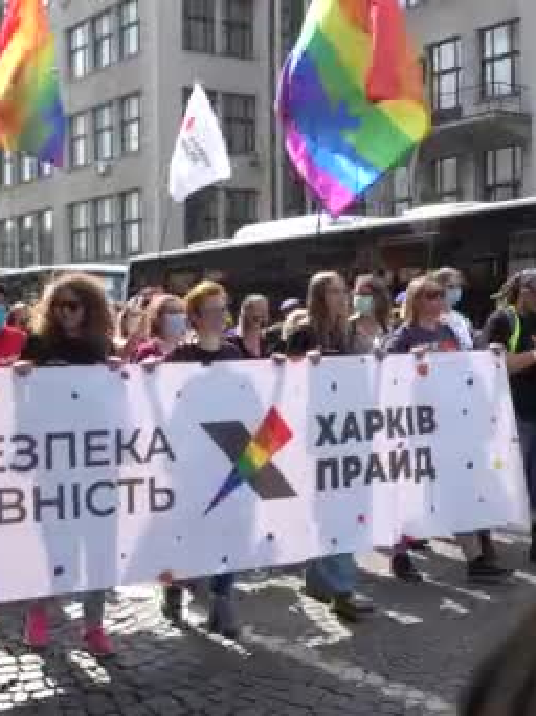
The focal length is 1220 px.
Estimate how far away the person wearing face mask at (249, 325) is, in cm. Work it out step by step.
Edge pixels: (250, 294), (255, 358)
Physical span ≈ 37.5 cm
Apparent span = √((255 - 250)² + (358 - 294)²) = 64 px
Distance from the camera = focal length × physical span / apparent span = 1220 × 37.5 / 64 = 714.8 cm
